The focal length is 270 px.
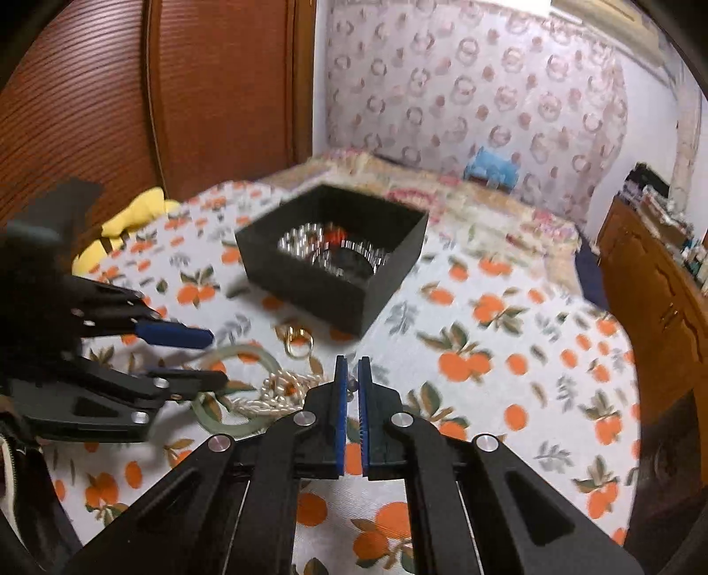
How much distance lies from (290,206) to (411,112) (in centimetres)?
193.6

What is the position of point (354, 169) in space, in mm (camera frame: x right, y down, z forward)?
(8, -634, 1233)

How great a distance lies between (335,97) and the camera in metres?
1.78

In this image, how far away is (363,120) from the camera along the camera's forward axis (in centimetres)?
182.4

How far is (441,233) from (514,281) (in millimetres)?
643

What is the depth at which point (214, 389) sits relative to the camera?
0.511 ft

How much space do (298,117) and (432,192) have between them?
2.587 feet

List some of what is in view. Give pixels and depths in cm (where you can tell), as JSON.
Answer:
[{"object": "pearls", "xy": [275, 394], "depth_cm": 17.1}, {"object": "wooden door", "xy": [133, 102]}]

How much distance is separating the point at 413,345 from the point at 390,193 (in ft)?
3.29

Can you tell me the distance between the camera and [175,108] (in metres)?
0.60

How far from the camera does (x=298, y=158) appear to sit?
132.1 cm

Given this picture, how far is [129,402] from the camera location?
0.10 m

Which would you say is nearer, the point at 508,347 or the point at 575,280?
the point at 508,347

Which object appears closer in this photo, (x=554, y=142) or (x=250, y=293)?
(x=250, y=293)

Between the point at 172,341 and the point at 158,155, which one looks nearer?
the point at 172,341

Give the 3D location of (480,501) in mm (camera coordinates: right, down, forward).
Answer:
(34, 54, 51)

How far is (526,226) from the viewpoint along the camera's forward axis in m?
0.98

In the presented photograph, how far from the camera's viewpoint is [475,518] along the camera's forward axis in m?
0.05
